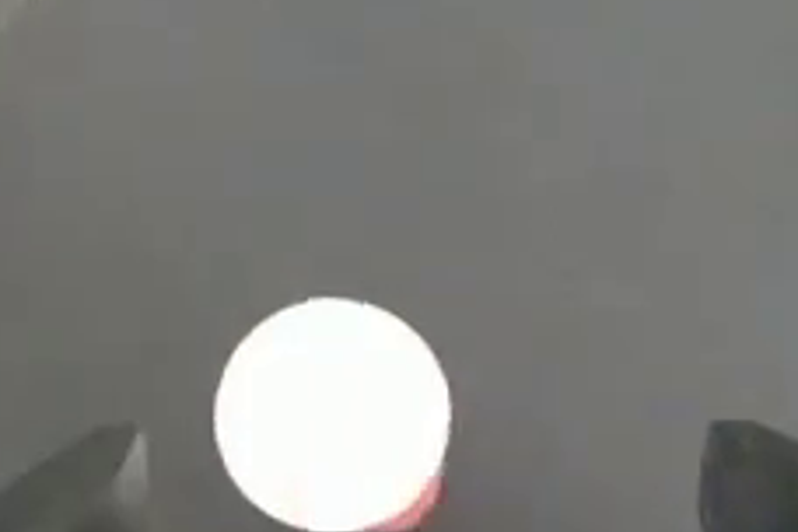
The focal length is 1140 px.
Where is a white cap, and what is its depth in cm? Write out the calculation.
Position in the image: (334, 386)
Endpoints: (215, 416), (449, 416)
Span in pixels = 449 - 215 = 234 px
Actual span ~ 2.7 cm
Depth = focal length * actual span / span in pixels = 1140 * 2.7 / 234 = 13.2 cm
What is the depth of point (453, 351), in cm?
19.2
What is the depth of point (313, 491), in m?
0.129
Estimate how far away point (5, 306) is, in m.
0.206
